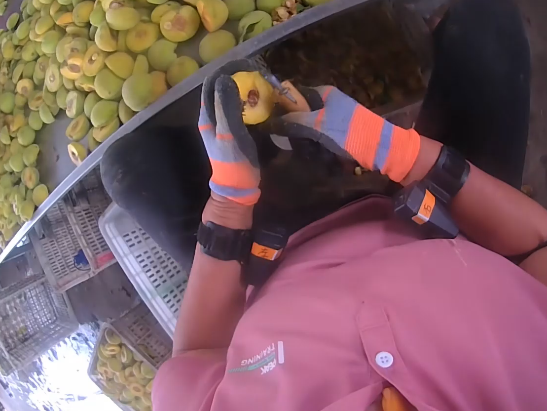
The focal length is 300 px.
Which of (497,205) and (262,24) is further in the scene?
(262,24)

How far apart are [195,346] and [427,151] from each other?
0.337m

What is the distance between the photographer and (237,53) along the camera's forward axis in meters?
0.368

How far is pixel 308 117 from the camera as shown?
0.277 metres

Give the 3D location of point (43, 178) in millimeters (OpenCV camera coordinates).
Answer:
(-656, -84, 678)

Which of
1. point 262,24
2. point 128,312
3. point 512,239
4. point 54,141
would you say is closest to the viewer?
point 512,239

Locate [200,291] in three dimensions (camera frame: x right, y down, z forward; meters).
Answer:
(-0.087, 0.101, 0.341)

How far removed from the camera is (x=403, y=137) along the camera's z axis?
10.16 inches

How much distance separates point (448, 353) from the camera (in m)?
0.145

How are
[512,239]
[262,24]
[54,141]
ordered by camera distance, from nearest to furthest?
[512,239], [262,24], [54,141]

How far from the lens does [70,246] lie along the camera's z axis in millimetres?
1096

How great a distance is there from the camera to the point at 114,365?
0.911m

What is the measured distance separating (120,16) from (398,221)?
505 millimetres

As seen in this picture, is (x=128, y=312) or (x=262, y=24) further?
(x=128, y=312)

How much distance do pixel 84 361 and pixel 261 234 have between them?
2.085 meters

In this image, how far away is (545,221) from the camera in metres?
0.223

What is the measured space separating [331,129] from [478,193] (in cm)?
15.7

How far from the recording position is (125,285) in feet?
4.010

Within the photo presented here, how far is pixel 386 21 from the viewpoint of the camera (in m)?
0.550

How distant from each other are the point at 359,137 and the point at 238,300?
235 millimetres

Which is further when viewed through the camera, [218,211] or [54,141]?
[54,141]

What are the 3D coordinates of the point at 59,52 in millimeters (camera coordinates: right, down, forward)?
(-454, -327, 463)

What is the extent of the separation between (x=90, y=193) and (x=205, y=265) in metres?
0.790
